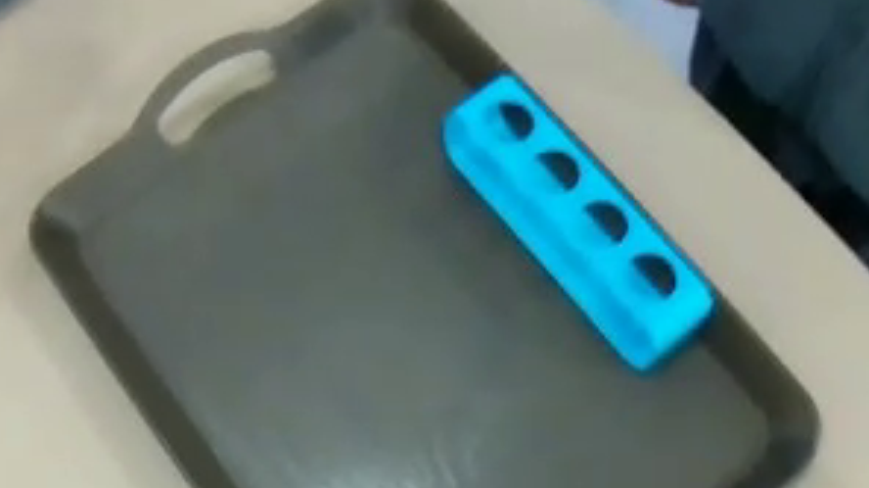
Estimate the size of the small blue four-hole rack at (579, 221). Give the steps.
Real size ≈ 17.5 cm
Edges: (463, 99), (685, 342)
Size in pixels = √((685 - 463)² + (342 - 99)²) = 329 px
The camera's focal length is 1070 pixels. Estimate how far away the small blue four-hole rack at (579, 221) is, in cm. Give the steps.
Depth = focal length × real size / size in pixels = 1070 × 17.5 / 329 = 56.9 cm
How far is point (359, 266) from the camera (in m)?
0.61
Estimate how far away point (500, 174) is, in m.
0.56
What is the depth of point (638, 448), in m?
0.56
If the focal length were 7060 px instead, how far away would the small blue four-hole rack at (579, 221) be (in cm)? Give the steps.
Depth = focal length × real size / size in pixels = 7060 × 17.5 / 329 = 375.5 cm
